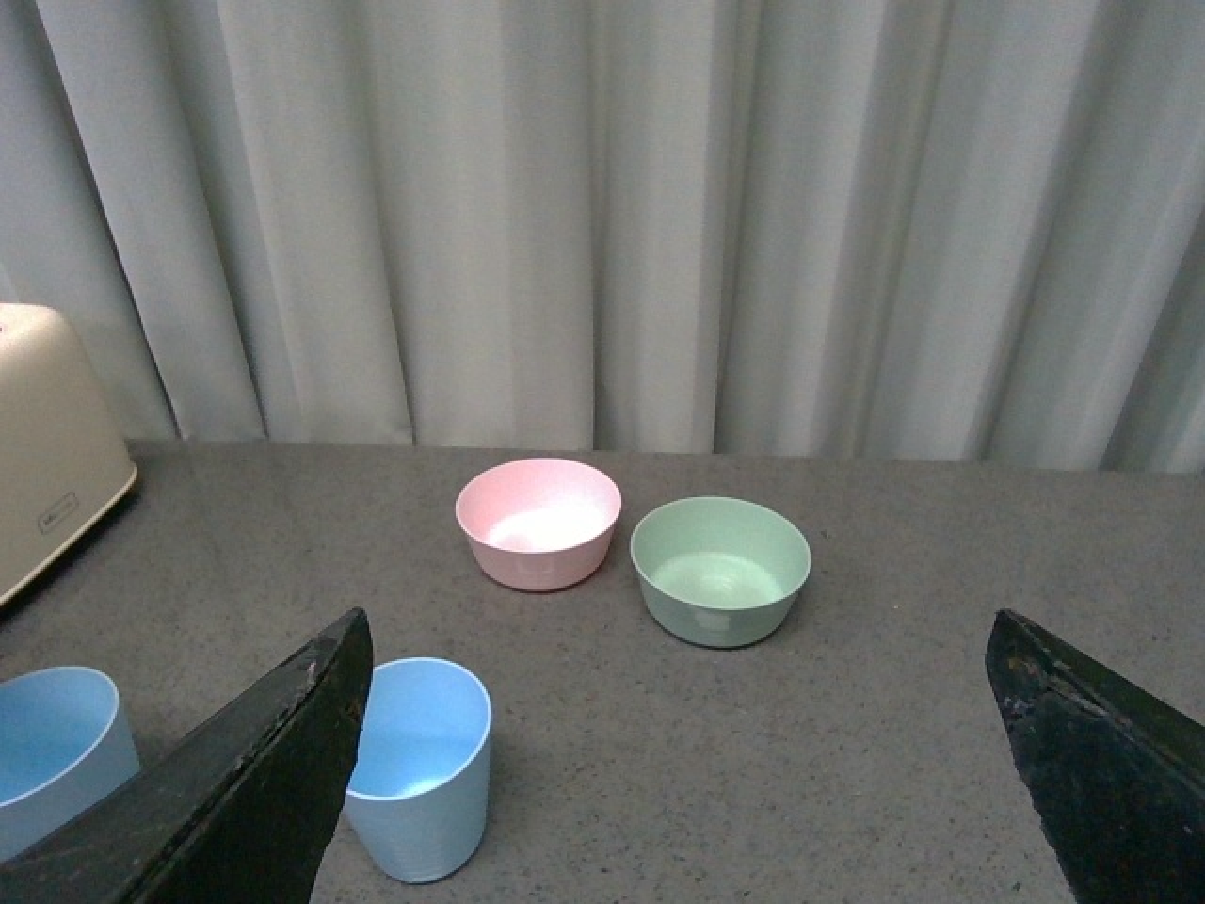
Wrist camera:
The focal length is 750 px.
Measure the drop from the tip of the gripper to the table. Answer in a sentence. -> The drop is 27.8 centimetres.
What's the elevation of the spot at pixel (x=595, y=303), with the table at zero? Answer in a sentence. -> It's 13.4 centimetres up.
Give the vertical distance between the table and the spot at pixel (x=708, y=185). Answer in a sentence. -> It's 23.7 centimetres up.
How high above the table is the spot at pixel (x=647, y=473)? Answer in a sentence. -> Its height is 0.0 centimetres.
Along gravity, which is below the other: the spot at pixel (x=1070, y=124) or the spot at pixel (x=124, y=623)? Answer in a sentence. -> It's the spot at pixel (x=124, y=623).
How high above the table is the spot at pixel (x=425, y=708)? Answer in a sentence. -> Its height is 5.6 centimetres.
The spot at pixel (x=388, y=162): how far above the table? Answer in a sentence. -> Its height is 25.1 centimetres.
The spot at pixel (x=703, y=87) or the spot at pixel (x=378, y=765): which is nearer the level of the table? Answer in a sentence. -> It's the spot at pixel (x=378, y=765).
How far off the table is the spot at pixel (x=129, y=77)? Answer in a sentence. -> Its height is 31.5 centimetres.
